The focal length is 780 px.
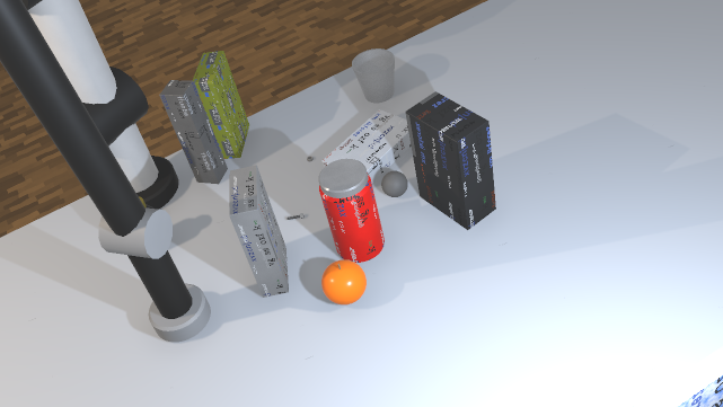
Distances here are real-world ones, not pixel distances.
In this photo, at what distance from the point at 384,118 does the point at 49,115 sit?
65.0 cm

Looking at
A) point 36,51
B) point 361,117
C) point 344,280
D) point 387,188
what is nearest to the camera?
point 36,51

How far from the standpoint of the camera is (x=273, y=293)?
3.814 ft

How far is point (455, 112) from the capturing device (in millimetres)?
1114

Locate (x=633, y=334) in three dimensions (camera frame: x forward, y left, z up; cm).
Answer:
(101.8, -34.9, -16.8)

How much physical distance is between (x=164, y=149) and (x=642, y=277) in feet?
7.018

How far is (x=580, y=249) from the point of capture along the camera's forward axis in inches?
44.44

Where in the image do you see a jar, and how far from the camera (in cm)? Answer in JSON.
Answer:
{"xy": [351, 210], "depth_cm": 109.7}

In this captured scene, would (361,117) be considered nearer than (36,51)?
No

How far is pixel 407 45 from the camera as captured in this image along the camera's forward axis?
5.153 ft

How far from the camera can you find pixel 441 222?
1.212 m

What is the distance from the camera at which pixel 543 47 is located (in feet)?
4.873

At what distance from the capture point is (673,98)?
1321 mm

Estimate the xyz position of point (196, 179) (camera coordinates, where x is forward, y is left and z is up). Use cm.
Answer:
(137.6, 29.3, 4.2)

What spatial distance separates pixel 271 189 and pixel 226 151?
13.3 centimetres

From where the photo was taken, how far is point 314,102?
4.892ft

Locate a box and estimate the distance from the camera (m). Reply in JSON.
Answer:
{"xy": [375, 143], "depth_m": 1.321}

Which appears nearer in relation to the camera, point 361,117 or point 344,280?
point 344,280

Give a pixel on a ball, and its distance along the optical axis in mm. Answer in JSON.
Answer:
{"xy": [394, 184], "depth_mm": 1238}

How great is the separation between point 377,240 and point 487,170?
193 millimetres
